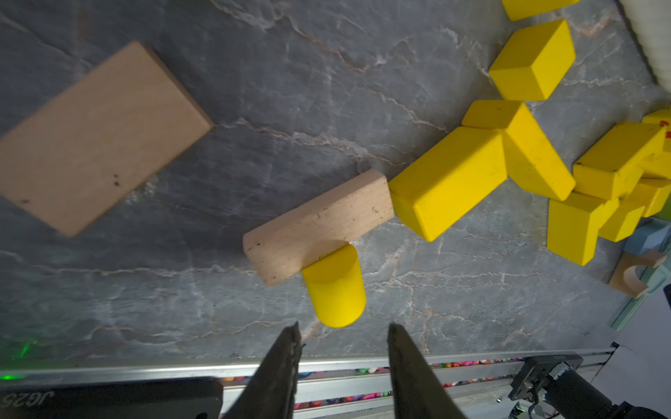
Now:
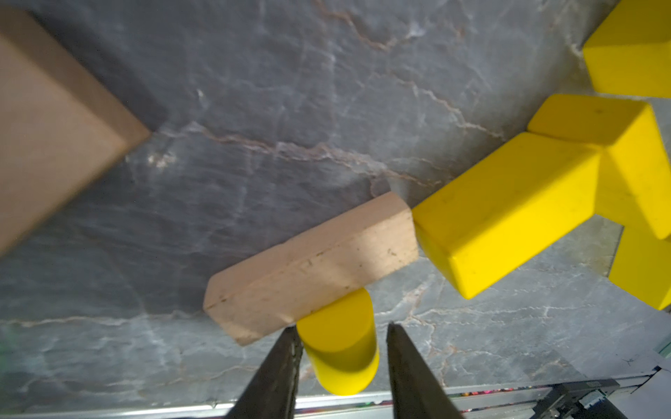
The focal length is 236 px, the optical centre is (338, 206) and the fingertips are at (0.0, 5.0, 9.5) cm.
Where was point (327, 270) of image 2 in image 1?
[330, 222]
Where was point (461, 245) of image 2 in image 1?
[420, 197]
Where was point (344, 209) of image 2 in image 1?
[339, 182]
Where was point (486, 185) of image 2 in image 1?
[435, 160]
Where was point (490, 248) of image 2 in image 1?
[439, 199]
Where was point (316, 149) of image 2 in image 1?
[319, 137]
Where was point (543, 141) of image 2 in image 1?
[470, 130]
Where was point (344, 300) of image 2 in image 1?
[342, 249]
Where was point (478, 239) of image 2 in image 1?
[430, 192]
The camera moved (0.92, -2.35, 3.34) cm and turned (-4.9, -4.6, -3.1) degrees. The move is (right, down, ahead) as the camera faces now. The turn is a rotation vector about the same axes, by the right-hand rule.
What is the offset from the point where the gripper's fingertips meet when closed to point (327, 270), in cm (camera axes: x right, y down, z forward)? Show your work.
In image 1: (330, 222)
Lens distortion: small
Without the rotation = (330, 222) rotated by (4.9, 4.6, 3.1) degrees = (349, 202)
Shift in y = 202 - 270 = -68 px
Pixels from centre = 202 - 206 = -4 px
Depth = (focal length * move down - pixels from centre * move ahead) / shift = (236 * (-2.35) - (-4) * 3.34) / (-68) = (-554.6 - (-13.36)) / (-68) = -541.24 / (-68) = 8.0 cm
Right of the camera: about -0.4 cm
Down from the camera: about 2.0 cm
Offset = (right, down, depth) - fingertips = (-0.4, 2.0, 8.0) - (0.0, 5.0, 9.5) = (-0.4, -3.0, -1.5) cm
Is that point where the fingertips would close? no
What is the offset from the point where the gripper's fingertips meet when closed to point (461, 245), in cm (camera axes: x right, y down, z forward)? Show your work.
In image 1: (420, 197)
Lens distortion: small
Without the rotation = (420, 197) rotated by (4.9, 4.6, 3.1) degrees = (443, 181)
Shift in y = 181 - 245 = -64 px
Pixels from centre = 181 - 206 = -25 px
Depth = (focal length * move down - pixels from centre * move ahead) / shift = (236 * (-2.35) - (-25) * 3.34) / (-64) = (-554.6 - (-83.5)) / (-64) = -471.1 / (-64) = 7.4 cm
Right of the camera = (x - centre x) * depth / focal length = (461 - 338) * 7.4 / 236 = 3.9 cm
Down from the camera = (y - centre y) * depth / focal length = (245 - 206) * 7.4 / 236 = 1.2 cm
Offset = (right, down, depth) - fingertips = (3.9, 1.2, 7.4) - (0.0, 5.0, 9.5) = (3.9, -3.8, -2.1) cm
Is that point where the fingertips would close? no
